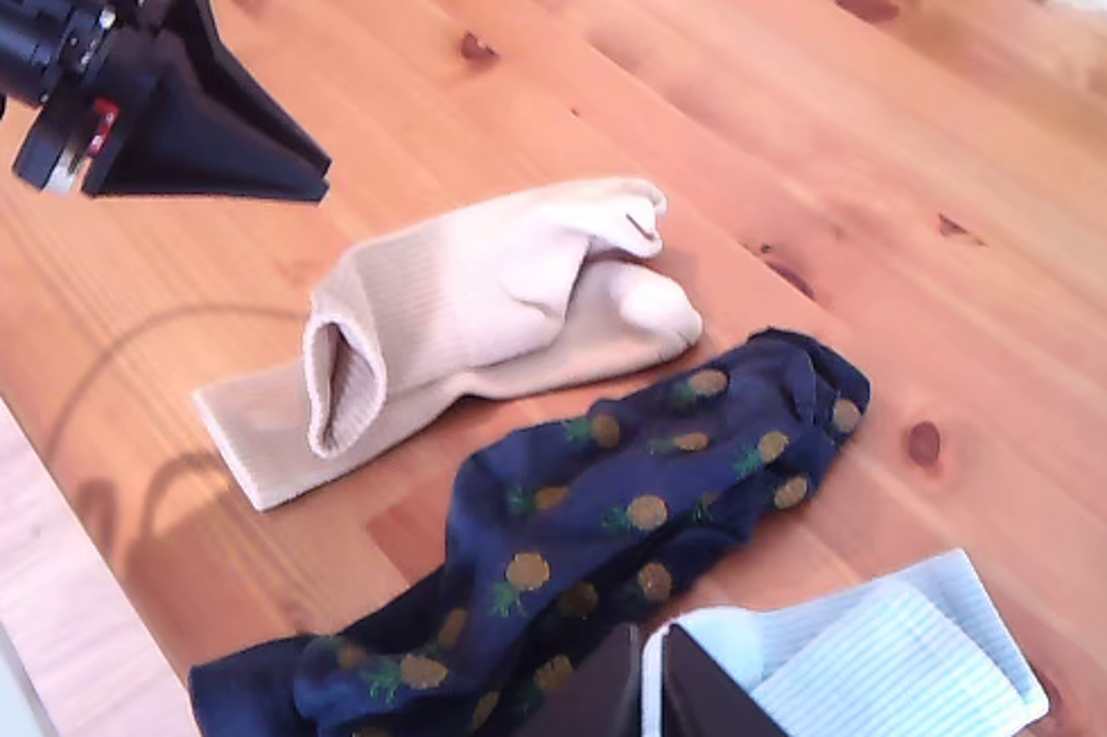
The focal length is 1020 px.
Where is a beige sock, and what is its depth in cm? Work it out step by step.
Position in the image: (500, 324)
Opposite edges: (404, 232), (464, 395)
Span in pixels = √((464 − 404)² + (395 − 232)²) = 174 px
Physical span ≈ 7.9 cm
Depth = focal length × physical span / span in pixels = 1020 × 7.9 / 174 = 46.3 cm
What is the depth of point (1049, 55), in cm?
60.0
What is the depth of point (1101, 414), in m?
0.453
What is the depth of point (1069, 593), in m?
0.404
